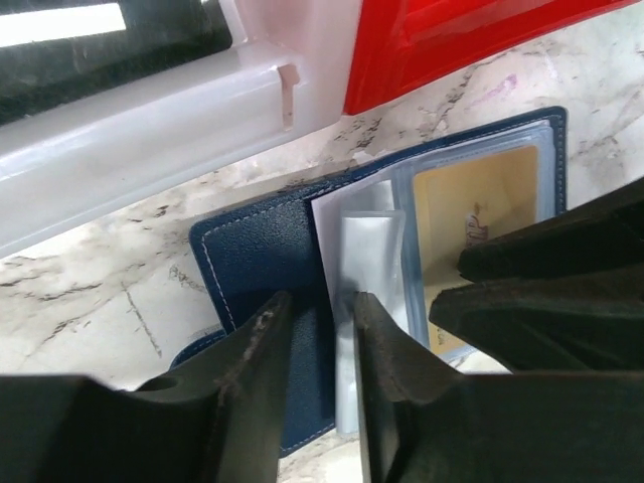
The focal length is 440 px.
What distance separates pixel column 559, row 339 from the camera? Looks like 12.5 centimetres.
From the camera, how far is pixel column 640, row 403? 3.1 centimetres or so.
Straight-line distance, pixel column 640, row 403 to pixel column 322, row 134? About 13.3 centimetres, straight-line.
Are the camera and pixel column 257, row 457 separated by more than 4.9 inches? Nope
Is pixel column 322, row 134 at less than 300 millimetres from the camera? Yep
